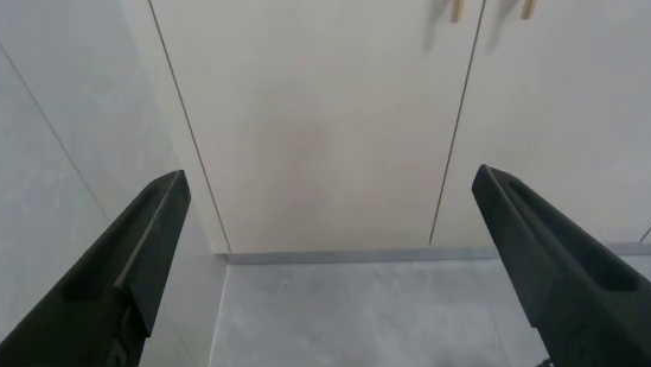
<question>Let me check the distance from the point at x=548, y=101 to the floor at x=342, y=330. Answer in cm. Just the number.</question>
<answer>48.0</answer>
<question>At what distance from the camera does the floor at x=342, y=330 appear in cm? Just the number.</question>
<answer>68.4</answer>
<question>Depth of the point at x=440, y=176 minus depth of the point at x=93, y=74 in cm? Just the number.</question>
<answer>20.1</answer>
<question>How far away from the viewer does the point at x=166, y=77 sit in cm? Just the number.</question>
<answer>46.0</answer>
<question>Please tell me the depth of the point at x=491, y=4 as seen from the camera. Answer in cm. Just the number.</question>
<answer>42.4</answer>
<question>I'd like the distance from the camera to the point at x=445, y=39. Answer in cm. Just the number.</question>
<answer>44.5</answer>
